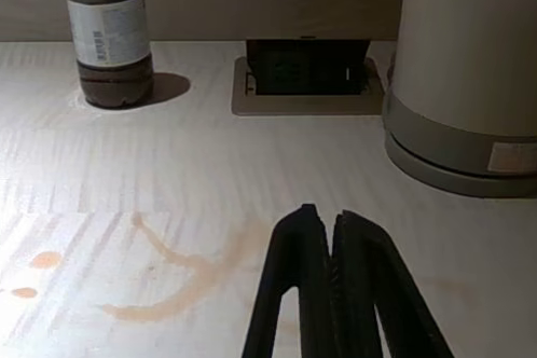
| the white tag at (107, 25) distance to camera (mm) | 560 |
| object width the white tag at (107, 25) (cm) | 5.9 |
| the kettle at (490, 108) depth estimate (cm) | 45.9 |
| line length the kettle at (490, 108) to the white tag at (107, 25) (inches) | 12.1 |
